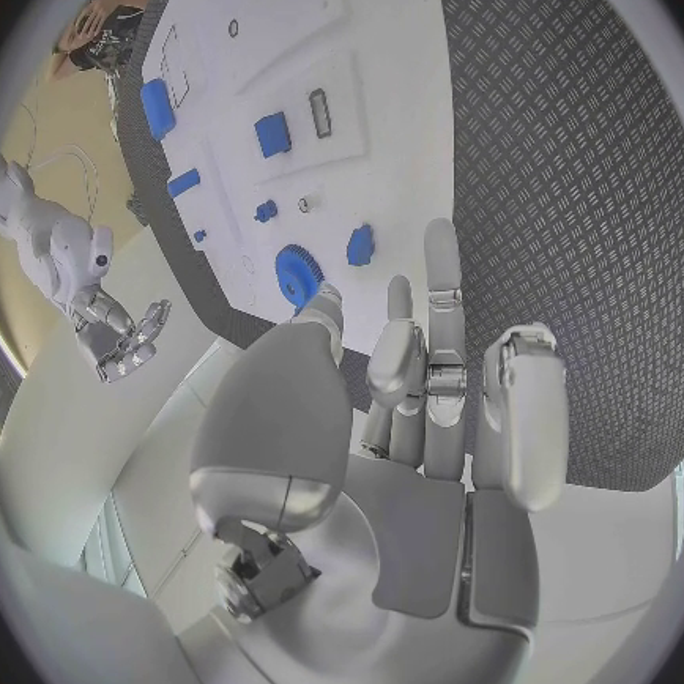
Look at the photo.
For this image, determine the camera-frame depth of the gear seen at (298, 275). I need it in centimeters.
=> It's about 20 cm away.
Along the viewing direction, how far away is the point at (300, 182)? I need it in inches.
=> Estimated at 6 in.
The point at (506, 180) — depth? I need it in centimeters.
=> 8 cm.
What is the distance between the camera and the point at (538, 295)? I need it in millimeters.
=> Estimated at 102 mm.
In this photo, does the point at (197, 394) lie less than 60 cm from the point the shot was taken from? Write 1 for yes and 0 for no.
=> 0
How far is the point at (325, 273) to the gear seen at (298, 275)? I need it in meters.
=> roughly 0.03 m
